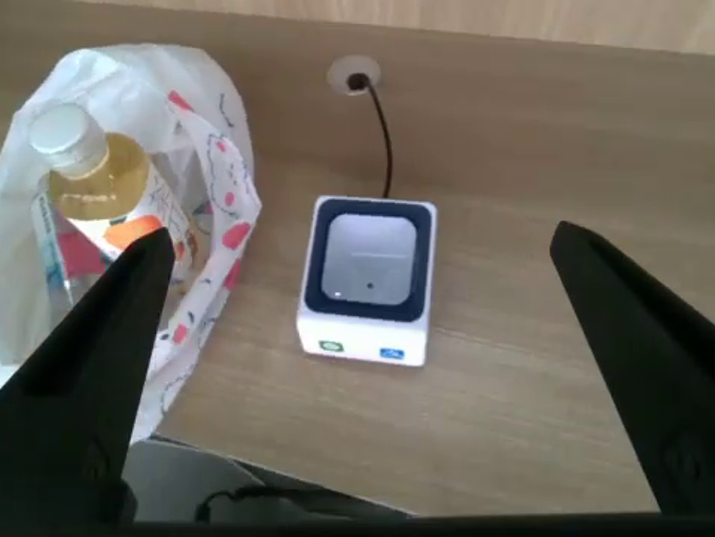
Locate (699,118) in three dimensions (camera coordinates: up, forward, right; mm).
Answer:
(149, 502, 337)

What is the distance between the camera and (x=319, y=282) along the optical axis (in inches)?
14.30

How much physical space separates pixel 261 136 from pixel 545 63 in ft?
1.053

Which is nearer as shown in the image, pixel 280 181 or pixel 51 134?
pixel 51 134

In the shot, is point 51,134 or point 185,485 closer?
point 51,134

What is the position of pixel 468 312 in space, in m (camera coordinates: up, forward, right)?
(-0.036, 0.413, 0.092)

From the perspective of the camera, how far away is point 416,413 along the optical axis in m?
0.375

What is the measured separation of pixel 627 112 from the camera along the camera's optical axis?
1.669 feet

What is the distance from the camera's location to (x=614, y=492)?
0.349 m

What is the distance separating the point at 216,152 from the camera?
1.356 feet

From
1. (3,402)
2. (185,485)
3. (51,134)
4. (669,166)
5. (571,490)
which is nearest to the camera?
(3,402)

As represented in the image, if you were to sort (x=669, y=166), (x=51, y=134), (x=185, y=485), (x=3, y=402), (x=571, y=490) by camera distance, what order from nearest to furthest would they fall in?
(x=3, y=402) → (x=51, y=134) → (x=571, y=490) → (x=669, y=166) → (x=185, y=485)

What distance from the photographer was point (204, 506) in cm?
98.1

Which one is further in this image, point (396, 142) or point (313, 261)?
point (396, 142)

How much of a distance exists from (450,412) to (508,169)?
243mm

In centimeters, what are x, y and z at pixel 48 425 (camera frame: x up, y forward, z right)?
(-2.2, 6.5, -4.3)

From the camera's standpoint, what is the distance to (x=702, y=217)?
450 mm

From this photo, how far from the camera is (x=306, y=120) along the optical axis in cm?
52.1

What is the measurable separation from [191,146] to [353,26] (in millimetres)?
251

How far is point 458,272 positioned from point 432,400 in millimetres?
115

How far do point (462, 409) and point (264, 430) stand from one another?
6.00 inches

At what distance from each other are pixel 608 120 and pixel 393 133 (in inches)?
8.45

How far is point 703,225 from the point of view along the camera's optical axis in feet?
1.463
